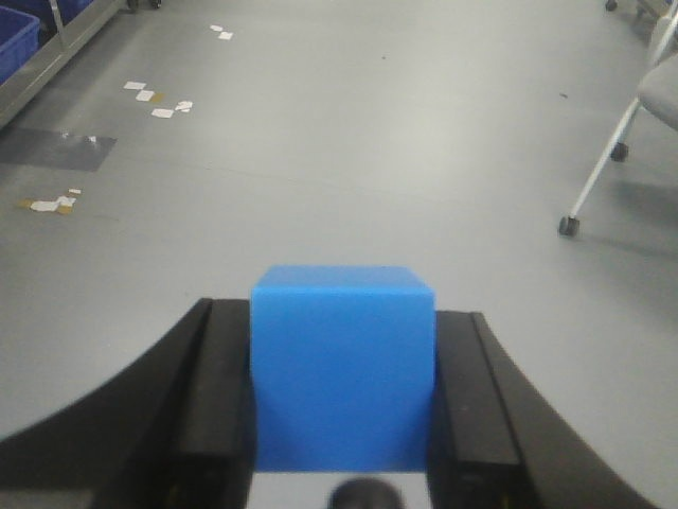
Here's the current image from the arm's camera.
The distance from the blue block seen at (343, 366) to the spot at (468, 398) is 2.7 centimeters.
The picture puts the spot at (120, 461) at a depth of 6.9 centimeters.
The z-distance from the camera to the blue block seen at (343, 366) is 11.5 centimeters.
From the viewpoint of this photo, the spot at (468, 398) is 10.3 centimeters away.
